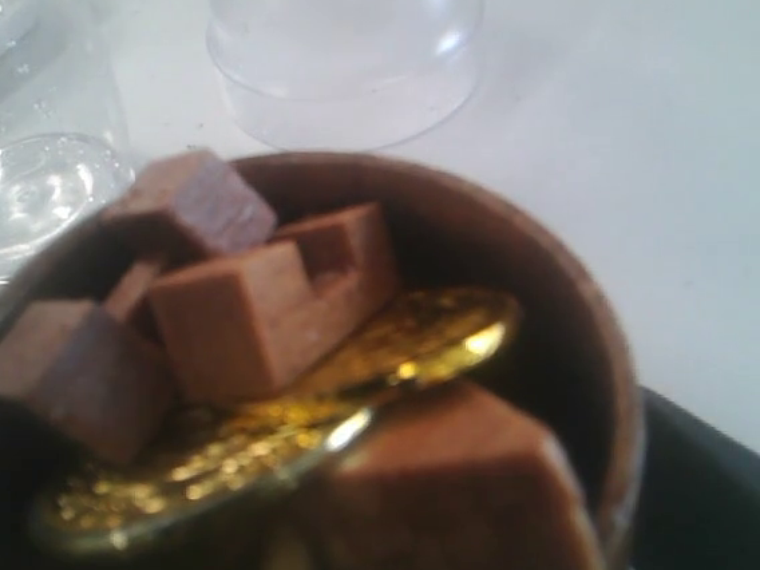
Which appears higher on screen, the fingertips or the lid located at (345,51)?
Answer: the lid located at (345,51)
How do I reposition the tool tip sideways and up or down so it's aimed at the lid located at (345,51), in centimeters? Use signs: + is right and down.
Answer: (0.4, -6.6)
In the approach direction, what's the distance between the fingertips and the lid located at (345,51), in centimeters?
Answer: 9.8
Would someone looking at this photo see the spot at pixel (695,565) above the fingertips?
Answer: no
